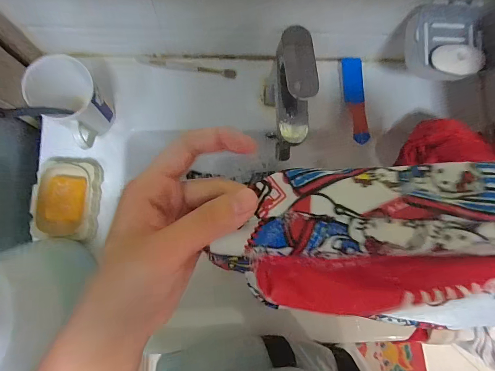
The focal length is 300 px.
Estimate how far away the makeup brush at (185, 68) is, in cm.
54.1
